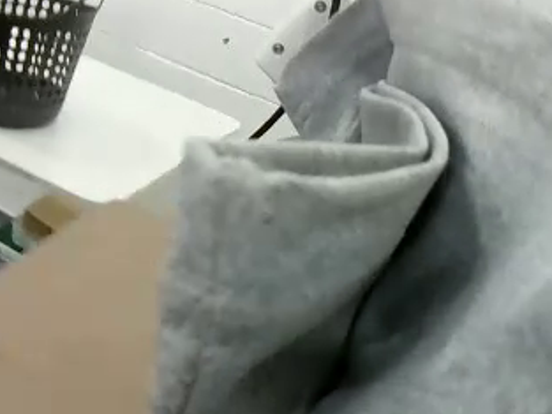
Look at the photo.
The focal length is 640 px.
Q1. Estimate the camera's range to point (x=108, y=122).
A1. Roughly 42.2 inches

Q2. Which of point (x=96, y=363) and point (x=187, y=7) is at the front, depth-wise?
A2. Point (x=96, y=363)

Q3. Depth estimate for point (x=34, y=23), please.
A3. Roughly 33.7 inches

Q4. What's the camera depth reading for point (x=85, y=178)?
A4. Roughly 34.5 inches

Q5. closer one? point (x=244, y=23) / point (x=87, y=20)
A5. Point (x=87, y=20)

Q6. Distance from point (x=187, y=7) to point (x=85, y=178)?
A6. Roughly 37.5 inches

